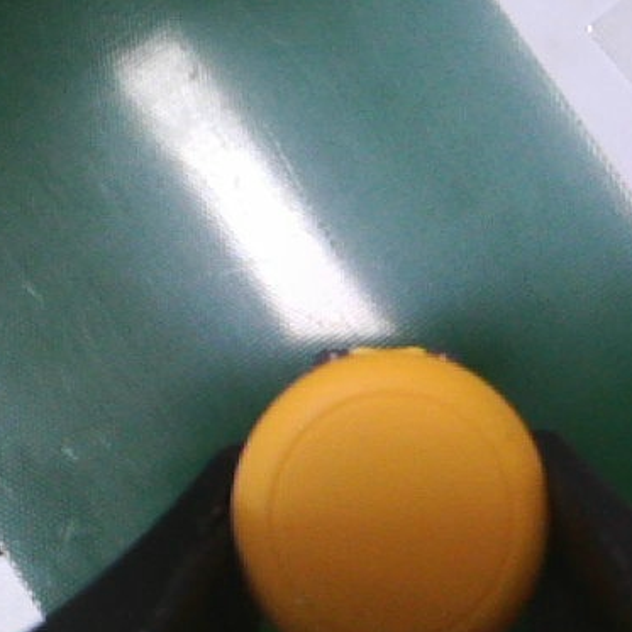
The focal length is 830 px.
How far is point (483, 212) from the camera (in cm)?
17.7
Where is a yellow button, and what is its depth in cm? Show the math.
Location: (392, 512)
Opposite edges: (232, 515), (546, 515)
Size in the image = 546 - 232 = 314 px
Real size ≈ 3.6 cm
Distance from the camera = focal length · real size / size in the image = 830 · 3.6 / 314 = 9.5 cm
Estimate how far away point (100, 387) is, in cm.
17.1
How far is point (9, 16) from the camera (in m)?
0.181
